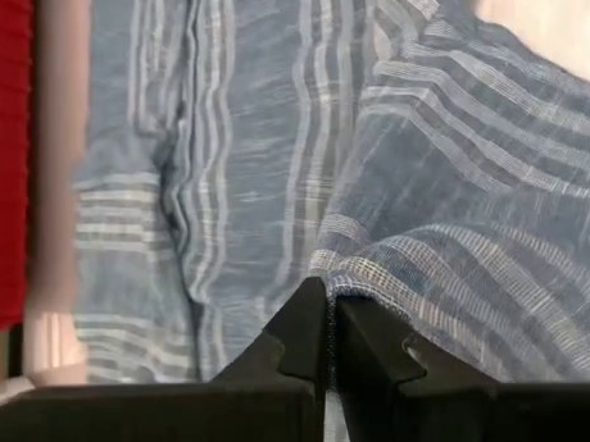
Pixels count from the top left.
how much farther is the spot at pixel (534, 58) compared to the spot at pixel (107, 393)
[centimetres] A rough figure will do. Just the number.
18
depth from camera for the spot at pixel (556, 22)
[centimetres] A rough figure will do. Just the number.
21
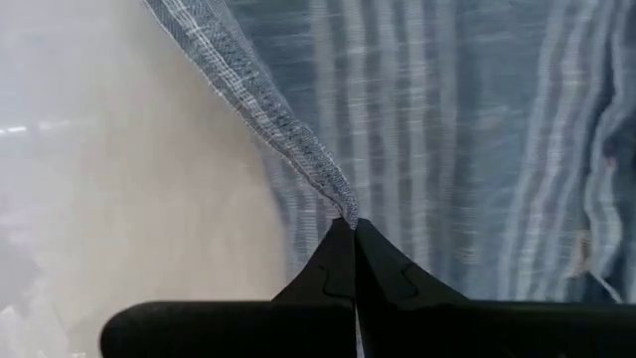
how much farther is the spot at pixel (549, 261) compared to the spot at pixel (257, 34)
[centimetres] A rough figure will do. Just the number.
6
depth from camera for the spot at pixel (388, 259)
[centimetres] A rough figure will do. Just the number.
8
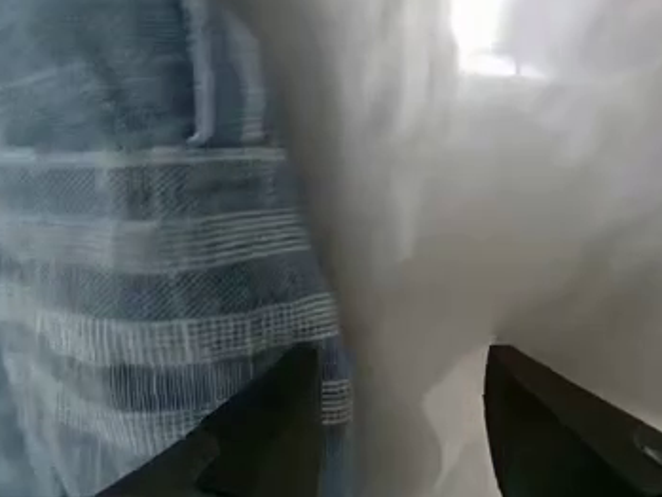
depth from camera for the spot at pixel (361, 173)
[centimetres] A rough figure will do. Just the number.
11
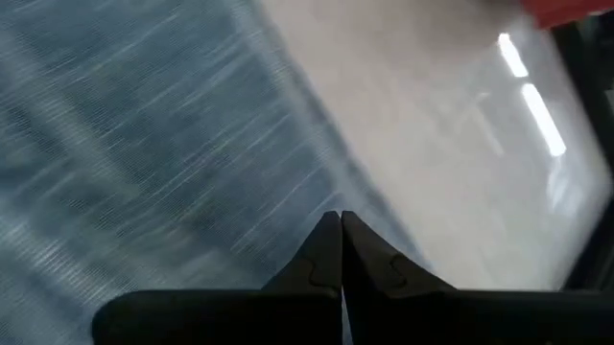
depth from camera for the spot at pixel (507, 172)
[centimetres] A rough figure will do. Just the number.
20
